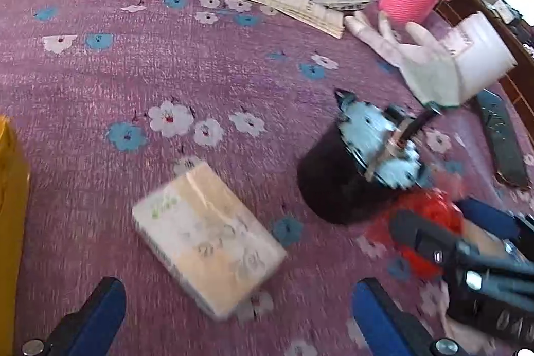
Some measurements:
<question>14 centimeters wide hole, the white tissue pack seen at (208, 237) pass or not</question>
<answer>yes</answer>
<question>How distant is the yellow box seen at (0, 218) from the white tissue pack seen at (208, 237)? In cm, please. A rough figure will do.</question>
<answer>10</answer>
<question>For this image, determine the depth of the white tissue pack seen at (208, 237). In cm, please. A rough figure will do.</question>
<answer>14</answer>
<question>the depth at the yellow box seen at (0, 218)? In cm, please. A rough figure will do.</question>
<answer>11</answer>
